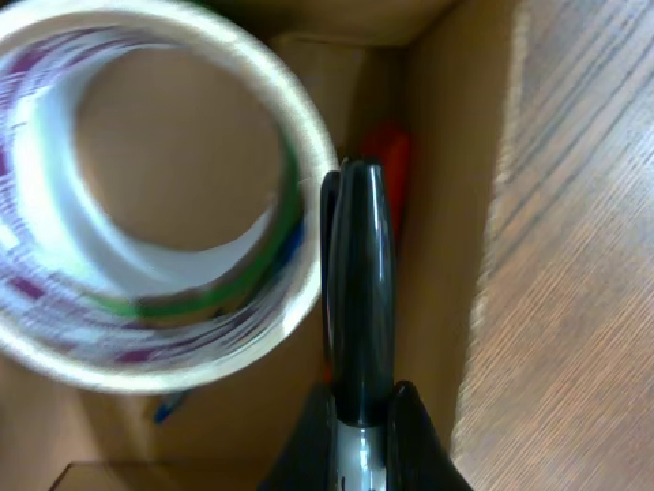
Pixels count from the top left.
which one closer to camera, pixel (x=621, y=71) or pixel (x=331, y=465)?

Pixel (x=331, y=465) sits closer.

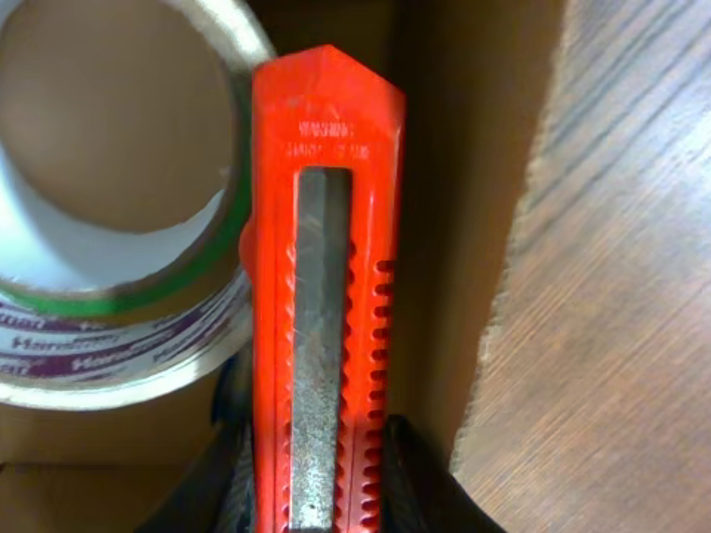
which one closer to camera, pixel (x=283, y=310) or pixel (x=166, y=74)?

Pixel (x=283, y=310) sits closer.

